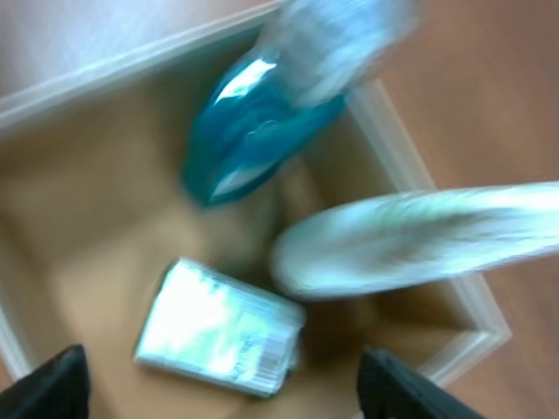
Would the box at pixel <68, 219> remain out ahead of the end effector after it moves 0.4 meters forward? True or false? false
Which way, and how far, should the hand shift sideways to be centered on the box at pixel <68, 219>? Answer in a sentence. It's 0.110 meters left.
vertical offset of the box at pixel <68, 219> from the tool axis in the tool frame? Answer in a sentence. It's 0.037 meters down.
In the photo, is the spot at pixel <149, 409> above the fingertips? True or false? False.
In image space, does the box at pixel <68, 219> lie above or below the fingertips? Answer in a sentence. The box at pixel <68, 219> appears above the fingertips in the photo.
